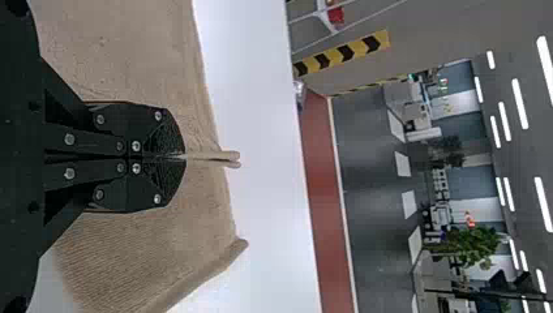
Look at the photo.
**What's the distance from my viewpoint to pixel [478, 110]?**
Estimated at 1149.6 centimeters.

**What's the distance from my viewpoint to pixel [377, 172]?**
Estimated at 464.3 centimeters.

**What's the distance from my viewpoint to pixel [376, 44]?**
Estimated at 198.0 centimeters.

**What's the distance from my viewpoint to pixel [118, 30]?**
Estimated at 24.8 centimeters.

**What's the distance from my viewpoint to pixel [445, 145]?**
Estimated at 1225.8 centimeters.

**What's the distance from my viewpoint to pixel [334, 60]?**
Estimated at 214.9 centimeters.

